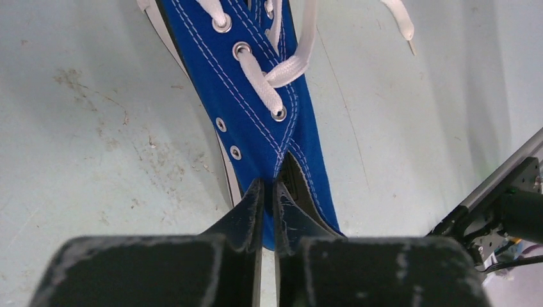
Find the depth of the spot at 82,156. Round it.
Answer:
15cm
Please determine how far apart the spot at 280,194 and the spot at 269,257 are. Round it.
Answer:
12cm
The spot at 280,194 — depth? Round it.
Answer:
12cm
